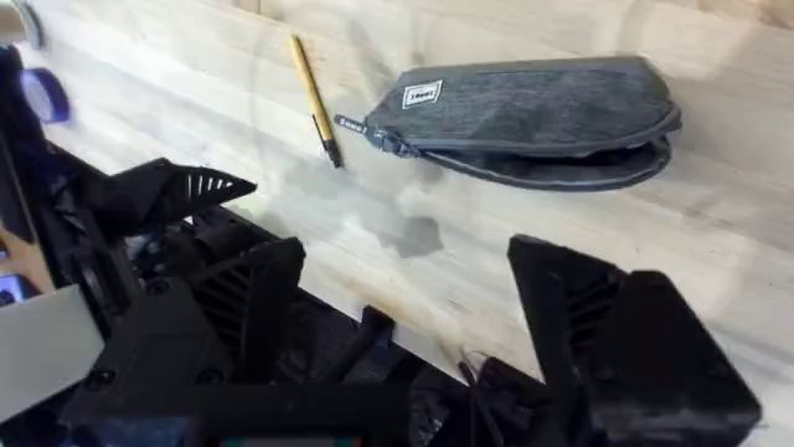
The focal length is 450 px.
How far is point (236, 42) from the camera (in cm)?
52.0
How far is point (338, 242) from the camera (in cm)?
57.5
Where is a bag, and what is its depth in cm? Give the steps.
Location: (541, 124)
Edge pixels: (364, 135), (680, 120)
Size in pixels = sqrt((680 - 364)**2 + (135 - 120)**2) = 316 px
True size ~ 22.0 cm
Depth = focal length * true size / size in pixels = 450 * 22.0 / 316 = 31.3 cm
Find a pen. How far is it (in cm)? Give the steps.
Location: (299, 55)
Edge pixels: (292, 35), (337, 166)
Size in pixels = sqrt((337 - 292)**2 + (166 - 35)**2) = 139 px
True size ~ 14.4 cm
Depth = focal length * true size / size in pixels = 450 * 14.4 / 139 = 46.6 cm
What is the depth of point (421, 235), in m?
0.498
